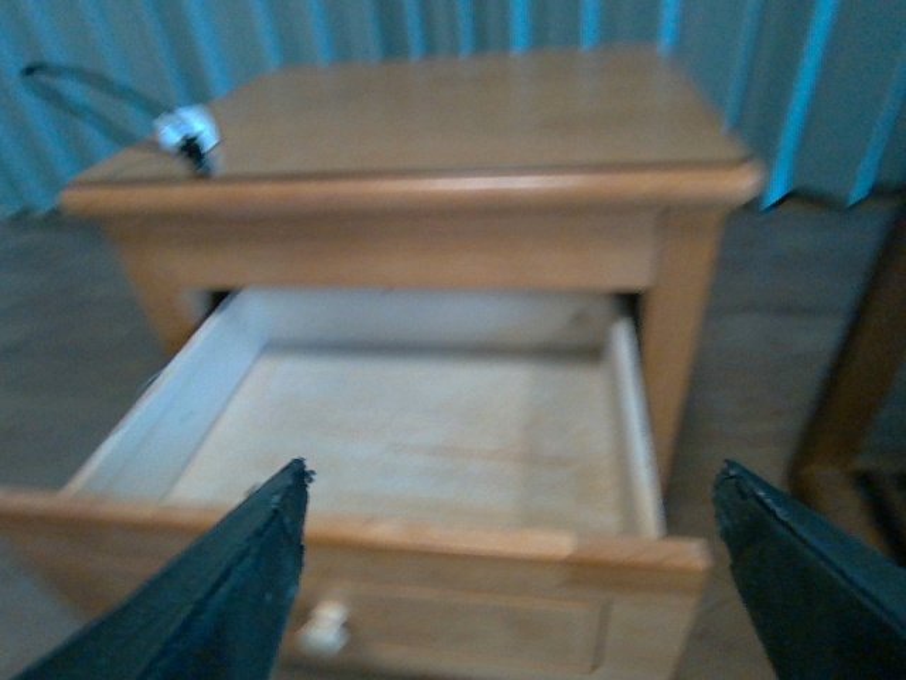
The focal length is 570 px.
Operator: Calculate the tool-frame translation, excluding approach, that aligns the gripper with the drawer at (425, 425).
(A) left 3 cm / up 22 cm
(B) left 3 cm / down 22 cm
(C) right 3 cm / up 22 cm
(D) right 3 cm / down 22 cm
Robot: B
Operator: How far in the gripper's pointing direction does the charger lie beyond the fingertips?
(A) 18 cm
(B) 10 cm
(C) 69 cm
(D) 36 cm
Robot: D
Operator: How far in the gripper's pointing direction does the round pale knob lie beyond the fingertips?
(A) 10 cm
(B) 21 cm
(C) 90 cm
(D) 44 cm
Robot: A
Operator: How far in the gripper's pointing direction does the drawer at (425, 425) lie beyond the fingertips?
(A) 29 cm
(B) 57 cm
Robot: A
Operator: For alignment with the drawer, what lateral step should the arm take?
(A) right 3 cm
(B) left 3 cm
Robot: B
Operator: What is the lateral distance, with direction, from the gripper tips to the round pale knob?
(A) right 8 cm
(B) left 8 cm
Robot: B
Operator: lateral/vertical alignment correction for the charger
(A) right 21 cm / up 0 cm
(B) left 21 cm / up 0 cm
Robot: B
